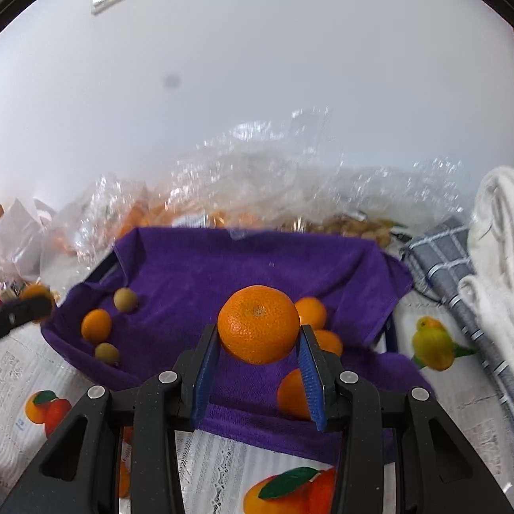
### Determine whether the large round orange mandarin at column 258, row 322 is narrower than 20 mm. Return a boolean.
False

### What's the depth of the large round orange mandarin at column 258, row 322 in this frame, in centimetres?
10.4

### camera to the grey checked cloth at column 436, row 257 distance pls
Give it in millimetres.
216

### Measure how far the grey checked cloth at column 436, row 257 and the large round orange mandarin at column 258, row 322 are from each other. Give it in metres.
0.229

